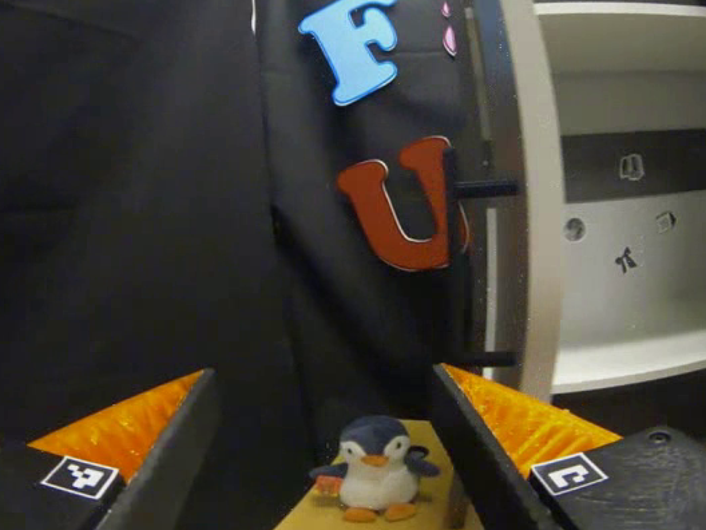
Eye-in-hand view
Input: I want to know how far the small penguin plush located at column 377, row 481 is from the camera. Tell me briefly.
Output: Roughly 71.7 cm from the viewpoint.
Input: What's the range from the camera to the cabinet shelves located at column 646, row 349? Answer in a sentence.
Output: Its depth is about 46.8 cm.
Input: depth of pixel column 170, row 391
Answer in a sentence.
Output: I'd estimate 13.9 cm.
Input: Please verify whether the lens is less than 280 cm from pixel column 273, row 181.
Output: yes
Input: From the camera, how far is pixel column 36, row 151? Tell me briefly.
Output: Roughly 55.8 cm from the viewpoint.
